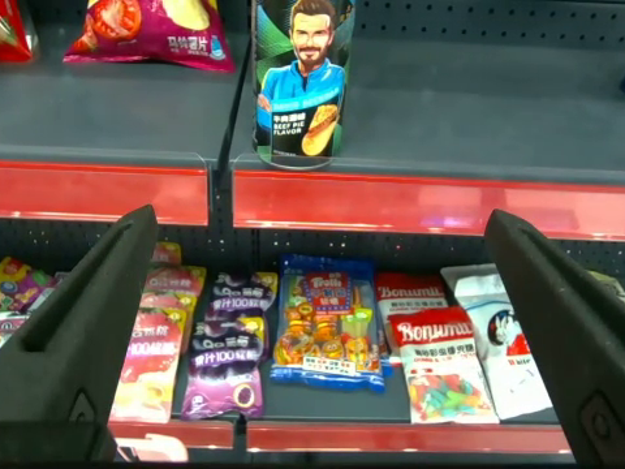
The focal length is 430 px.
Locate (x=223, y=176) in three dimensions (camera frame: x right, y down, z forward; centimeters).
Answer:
(-6.7, -4.3, 31.2)

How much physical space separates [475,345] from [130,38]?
2.053 ft

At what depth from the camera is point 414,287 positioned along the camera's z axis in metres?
0.755

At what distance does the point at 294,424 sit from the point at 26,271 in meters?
0.549

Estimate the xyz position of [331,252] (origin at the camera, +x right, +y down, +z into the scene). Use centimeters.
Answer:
(3.3, 3.4, 78.1)

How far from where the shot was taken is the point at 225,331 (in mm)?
664

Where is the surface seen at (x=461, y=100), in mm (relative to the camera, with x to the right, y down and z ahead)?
(142, -128, 413)

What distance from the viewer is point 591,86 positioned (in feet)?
1.512

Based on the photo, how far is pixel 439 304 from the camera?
0.711 metres

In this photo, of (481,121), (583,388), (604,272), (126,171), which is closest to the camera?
(583,388)

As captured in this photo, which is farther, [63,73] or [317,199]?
[63,73]

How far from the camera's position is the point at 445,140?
347mm

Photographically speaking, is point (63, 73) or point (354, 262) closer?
point (63, 73)

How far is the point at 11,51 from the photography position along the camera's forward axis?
0.417 metres

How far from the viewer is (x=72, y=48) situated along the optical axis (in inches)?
16.60

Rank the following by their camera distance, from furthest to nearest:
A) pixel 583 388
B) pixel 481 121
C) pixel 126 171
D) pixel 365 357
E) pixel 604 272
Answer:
pixel 604 272 > pixel 365 357 > pixel 481 121 > pixel 126 171 > pixel 583 388

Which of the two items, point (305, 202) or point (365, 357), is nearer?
point (305, 202)

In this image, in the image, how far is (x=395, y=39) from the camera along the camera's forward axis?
1.759ft

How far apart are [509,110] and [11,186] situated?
428mm

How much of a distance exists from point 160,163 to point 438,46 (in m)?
0.392

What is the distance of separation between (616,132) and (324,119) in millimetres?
276

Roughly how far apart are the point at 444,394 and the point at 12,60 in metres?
0.678

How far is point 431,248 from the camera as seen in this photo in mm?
793
